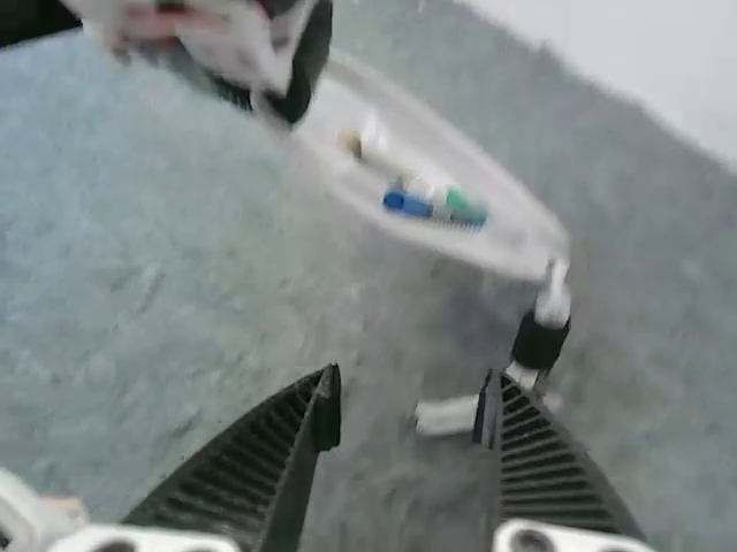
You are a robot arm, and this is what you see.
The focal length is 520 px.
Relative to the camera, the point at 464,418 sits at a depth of 27.0 centimetres.
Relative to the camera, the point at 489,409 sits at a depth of 11.0 centimetres.
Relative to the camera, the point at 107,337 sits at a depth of 31.5 centimetres.
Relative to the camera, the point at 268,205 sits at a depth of 37.8 centimetres.
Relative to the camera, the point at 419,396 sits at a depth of 28.6 centimetres.
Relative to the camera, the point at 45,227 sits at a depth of 36.1 centimetres.
